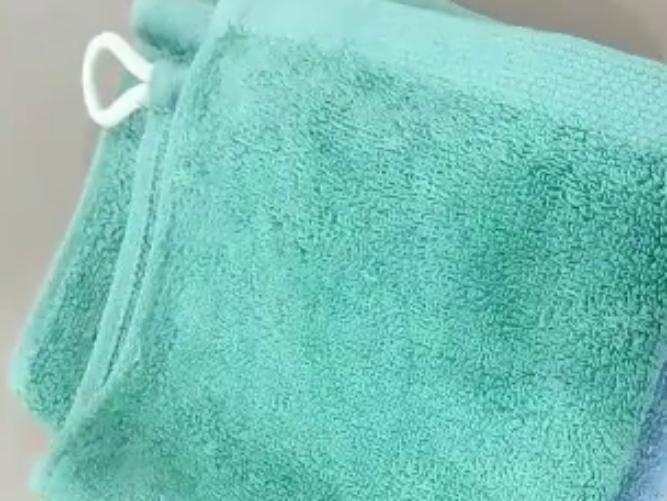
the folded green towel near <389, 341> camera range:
0.219 meters
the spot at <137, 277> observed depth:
0.250 meters
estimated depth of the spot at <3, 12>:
0.311 meters
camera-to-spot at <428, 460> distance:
0.221 meters
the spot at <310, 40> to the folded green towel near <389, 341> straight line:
0.085 meters
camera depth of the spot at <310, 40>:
0.211 meters
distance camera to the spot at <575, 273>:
0.194 meters
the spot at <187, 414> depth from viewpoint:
0.246 meters
